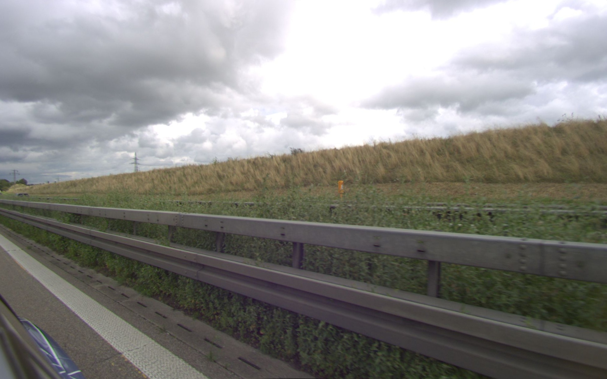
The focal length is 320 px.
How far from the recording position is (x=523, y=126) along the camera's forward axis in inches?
901

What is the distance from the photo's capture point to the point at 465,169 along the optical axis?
22216 mm

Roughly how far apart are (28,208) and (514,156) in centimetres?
2682

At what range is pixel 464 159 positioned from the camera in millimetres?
22943

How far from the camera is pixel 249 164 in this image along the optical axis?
41.6 m

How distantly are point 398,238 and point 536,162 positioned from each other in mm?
22415

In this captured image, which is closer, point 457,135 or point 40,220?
point 40,220

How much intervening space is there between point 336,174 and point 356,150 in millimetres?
4381

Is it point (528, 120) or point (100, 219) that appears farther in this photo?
point (528, 120)

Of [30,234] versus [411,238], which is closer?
[411,238]

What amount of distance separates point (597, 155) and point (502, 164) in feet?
15.2

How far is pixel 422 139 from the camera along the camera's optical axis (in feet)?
92.6

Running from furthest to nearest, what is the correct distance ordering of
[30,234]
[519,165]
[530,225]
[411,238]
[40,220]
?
[519,165], [30,234], [40,220], [530,225], [411,238]

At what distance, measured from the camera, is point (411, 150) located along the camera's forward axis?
89.0ft

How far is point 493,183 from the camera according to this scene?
20.1 meters

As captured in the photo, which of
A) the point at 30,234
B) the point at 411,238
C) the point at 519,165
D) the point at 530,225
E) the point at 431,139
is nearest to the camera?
the point at 411,238

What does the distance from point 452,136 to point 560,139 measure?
7315 millimetres

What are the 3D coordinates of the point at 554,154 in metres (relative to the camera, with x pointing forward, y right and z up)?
(19.53, 15.83, 2.06)

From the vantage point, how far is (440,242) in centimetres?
208

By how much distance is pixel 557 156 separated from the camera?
19.3m

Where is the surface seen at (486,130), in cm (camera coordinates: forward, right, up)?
(2523, 1502, 453)

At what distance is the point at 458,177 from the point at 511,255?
2227 cm

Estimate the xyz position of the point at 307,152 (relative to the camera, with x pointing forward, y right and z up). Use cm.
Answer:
(3689, 99, 415)
